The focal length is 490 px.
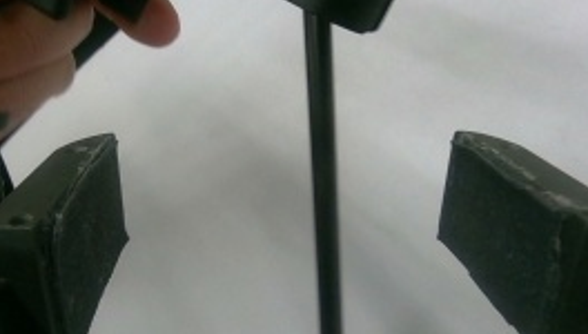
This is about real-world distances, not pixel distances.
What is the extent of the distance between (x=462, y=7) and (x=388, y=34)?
35mm

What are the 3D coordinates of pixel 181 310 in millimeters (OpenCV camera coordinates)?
(-49, 63, 206)

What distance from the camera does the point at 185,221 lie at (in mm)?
238

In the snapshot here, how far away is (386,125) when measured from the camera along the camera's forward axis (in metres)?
0.216

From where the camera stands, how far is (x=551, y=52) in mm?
200

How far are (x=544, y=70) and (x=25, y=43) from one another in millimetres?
185

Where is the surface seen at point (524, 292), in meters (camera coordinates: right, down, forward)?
(0.038, 0.021, 0.083)

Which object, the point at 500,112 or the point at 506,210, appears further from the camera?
the point at 500,112

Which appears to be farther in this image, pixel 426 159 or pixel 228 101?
pixel 228 101

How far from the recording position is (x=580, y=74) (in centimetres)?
18.8

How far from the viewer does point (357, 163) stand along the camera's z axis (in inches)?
8.29

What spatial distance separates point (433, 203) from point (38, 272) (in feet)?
0.480

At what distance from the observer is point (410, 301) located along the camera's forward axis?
0.166m

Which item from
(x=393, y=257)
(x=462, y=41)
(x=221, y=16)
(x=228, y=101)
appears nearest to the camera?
(x=393, y=257)

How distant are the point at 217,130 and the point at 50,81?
4.65 inches

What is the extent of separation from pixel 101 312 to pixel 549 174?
210 mm

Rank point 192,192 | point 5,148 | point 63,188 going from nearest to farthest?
1. point 63,188
2. point 192,192
3. point 5,148

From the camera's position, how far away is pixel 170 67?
0.337 meters

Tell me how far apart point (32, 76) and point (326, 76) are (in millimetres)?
105

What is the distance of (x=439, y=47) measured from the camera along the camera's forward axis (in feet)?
0.748

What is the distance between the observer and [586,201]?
0.076 meters

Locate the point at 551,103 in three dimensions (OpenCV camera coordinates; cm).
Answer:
(9.3, -2.3, 18.6)
